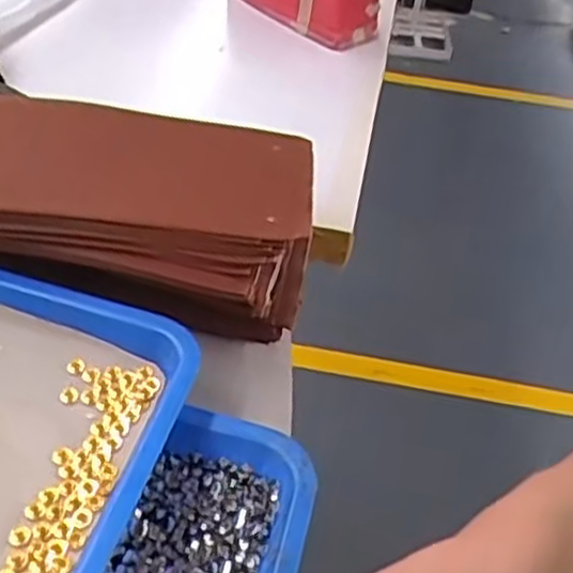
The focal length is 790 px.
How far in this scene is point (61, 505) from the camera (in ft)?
1.326

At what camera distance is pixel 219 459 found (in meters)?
0.458

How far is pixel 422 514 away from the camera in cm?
148.2

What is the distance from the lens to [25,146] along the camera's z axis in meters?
0.510

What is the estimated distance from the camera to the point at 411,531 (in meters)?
1.479

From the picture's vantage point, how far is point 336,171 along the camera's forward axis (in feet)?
3.650

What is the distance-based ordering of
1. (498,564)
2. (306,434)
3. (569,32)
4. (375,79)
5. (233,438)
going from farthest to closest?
(569,32), (306,434), (375,79), (233,438), (498,564)

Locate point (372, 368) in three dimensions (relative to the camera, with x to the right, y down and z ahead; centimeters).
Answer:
(15.6, 14.8, 145.2)

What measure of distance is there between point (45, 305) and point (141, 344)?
2.54 inches

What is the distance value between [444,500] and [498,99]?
1250 mm

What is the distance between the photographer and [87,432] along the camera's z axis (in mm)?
437

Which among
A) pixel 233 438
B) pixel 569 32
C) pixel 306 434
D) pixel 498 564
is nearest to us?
pixel 498 564

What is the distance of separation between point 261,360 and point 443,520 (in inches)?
41.16

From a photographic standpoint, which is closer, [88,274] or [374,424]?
[88,274]

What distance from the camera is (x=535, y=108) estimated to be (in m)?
2.123

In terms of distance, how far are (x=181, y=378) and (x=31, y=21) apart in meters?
0.571

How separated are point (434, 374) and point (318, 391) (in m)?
0.214

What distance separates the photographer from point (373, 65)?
87.0 cm

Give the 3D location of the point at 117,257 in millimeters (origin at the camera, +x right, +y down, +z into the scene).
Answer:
(-101, -18, 470)

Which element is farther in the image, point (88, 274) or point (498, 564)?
point (88, 274)

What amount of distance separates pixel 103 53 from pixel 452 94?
4.668ft

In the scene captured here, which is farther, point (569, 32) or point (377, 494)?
point (569, 32)

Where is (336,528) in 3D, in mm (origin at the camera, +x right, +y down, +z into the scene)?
(90, 439, 1464)
